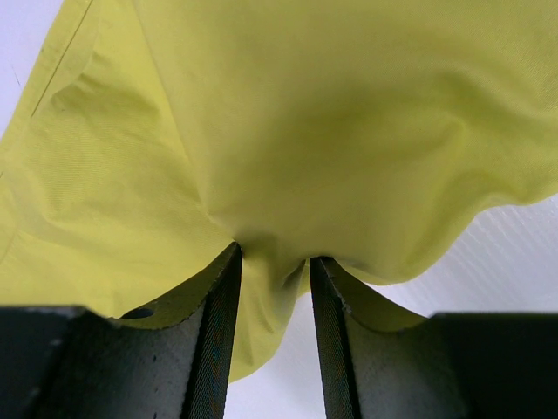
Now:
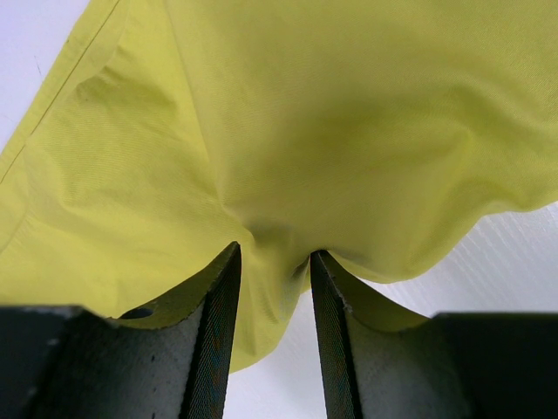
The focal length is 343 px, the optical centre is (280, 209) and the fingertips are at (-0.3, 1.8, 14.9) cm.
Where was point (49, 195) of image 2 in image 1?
[33, 210]
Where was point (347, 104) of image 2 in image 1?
[329, 100]
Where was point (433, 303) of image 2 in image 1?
[435, 302]
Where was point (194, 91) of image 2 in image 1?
[170, 95]
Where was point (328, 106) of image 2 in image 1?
[309, 104]
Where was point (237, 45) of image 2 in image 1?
[210, 45]
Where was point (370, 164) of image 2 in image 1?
[359, 163]
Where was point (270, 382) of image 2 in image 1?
[272, 387]
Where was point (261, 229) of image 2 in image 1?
[248, 237]
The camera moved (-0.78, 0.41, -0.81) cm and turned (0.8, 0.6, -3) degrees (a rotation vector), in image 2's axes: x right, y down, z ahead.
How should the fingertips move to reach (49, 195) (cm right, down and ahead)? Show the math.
Match in image 1: (33, 210)
Lens distortion: small
Without the rotation = (33, 210) rotated by (-0.8, -0.6, 3) degrees = (28, 202)
Shift in x = 28 - 49 = -21 px
Pixels from centre = 28 - 280 = -252 px
Depth = (focal length * move right - pixels from centre * move ahead) / shift = (343 * (-0.78) - (-252) * (-0.81)) / (-21) = (-267.54 - 204.12) / (-21) = -471.66 / (-21) = 22.5 cm
Right of the camera: about -15.4 cm
Down from the camera: about -0.9 cm
Offset = (right, down, depth) - fingertips = (-15.4, -0.9, 22.5) - (-0.3, 1.8, 14.9) = (-15.1, -2.7, 7.6) cm
Would closing now pinch that exact spot? no
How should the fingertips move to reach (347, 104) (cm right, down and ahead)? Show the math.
Match in image 1: (329, 100)
Lens distortion: small
Without the rotation = (329, 100) rotated by (-0.8, -0.6, 3) degrees = (331, 108)
Shift in x = 331 - 347 = -16 px
Pixels from centre = 331 - 280 = 51 px
Depth = (focal length * move right - pixels from centre * move ahead) / shift = (343 * (-0.78) - 51 * (-0.81)) / (-16) = (-267.54 - (-41.31)) / (-16) = -226.23 / (-16) = 14.1 cm
Right of the camera = (x - centre x) * depth / focal length = (347 - 280) * 14.1 / 343 = 2.8 cm
Down from the camera = (y - centre y) * depth / focal length = (104 - 209) * 14.1 / 343 = -4.3 cm
Offset = (right, down, depth) - fingertips = (2.8, -4.3, 14.1) - (-0.3, 1.8, 14.9) = (3.1, -6.1, -0.8) cm
Would closing now pinch that exact spot? no
